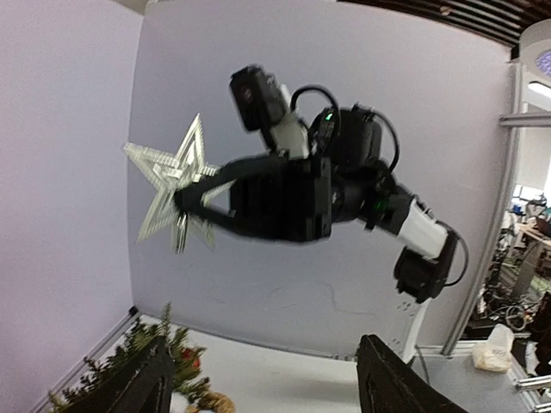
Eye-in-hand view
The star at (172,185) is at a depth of 205 millimetres.
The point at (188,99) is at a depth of 724 millimetres.
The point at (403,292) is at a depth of 505 millimetres.
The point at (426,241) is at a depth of 417 millimetres.
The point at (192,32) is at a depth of 680 millimetres.
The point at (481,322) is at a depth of 2011 millimetres.
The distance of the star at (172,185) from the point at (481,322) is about 2921 millimetres.
